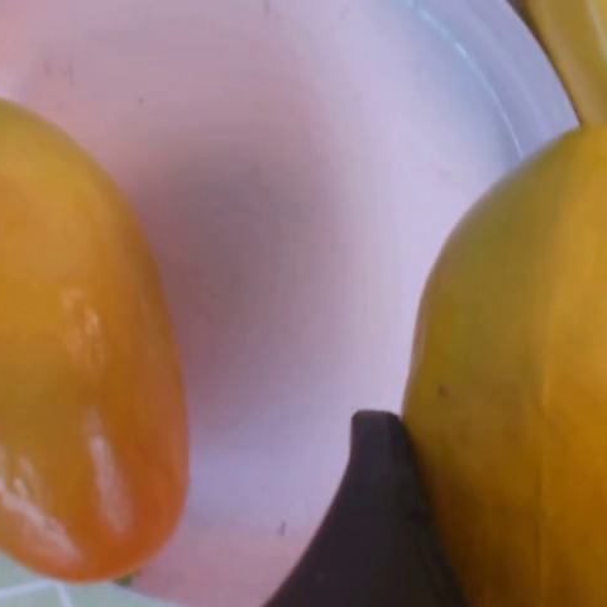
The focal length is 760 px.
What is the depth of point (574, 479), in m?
0.092
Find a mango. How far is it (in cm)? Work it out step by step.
Pixel: (47, 410)
Edges: (46, 123), (46, 574)
Apparent size = 574 - 123 = 451 px
True size ≈ 10.9 cm
Distance = focal length * true size / apparent size = 760 * 10.9 / 451 = 18.4 cm
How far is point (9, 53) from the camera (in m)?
0.207
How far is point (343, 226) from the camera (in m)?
0.209
